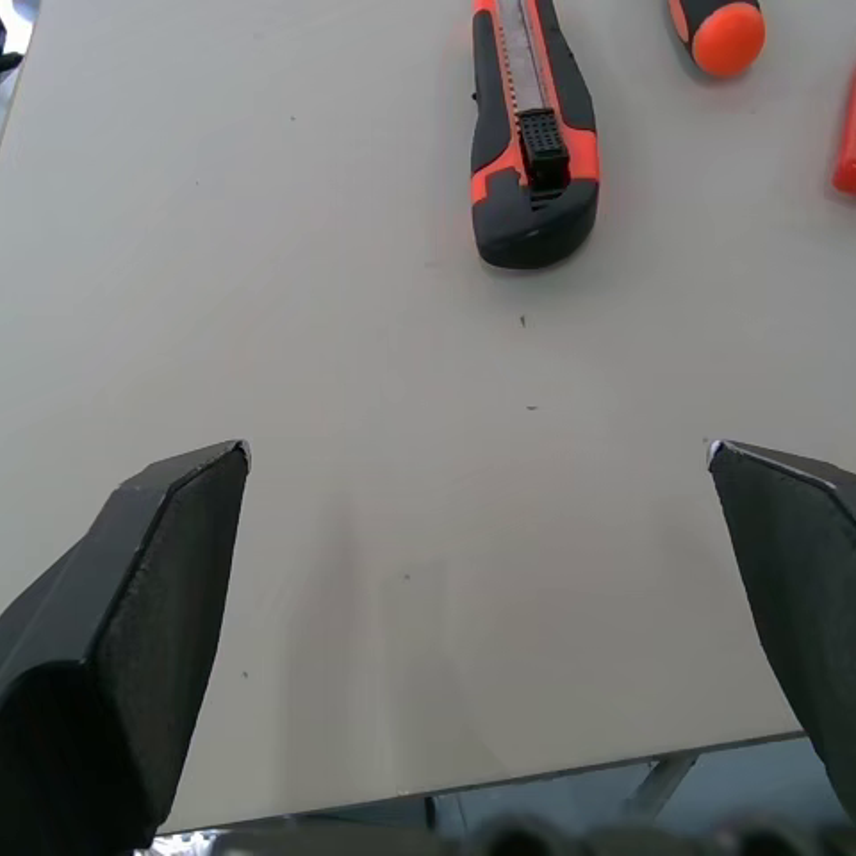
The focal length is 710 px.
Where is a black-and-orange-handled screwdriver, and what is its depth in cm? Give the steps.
Position in the image: (534, 143)
Edges: (475, 134), (596, 134)
Span in the image = 596 - 475 = 121 px
True span ≈ 3.6 cm
Distance from the camera = focal length · true span / span in the image = 710 · 3.6 / 121 = 21.1 cm
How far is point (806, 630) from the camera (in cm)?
7.9
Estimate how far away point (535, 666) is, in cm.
14.5
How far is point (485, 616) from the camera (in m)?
0.15
